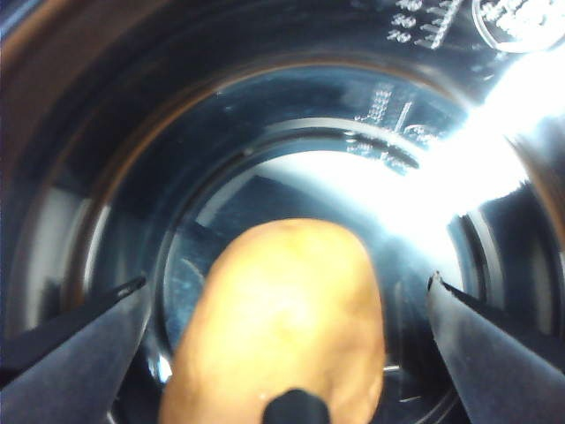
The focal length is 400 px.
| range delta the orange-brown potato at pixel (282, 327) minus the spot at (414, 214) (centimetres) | -8.4 |
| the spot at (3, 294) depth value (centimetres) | 12.2 |
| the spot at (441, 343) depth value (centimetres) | 11.6 |
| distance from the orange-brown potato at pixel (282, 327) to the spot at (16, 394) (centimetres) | 5.2 |
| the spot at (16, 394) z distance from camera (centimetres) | 6.9 |
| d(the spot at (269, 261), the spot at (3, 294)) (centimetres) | 8.7 |
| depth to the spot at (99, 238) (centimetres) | 15.5 |
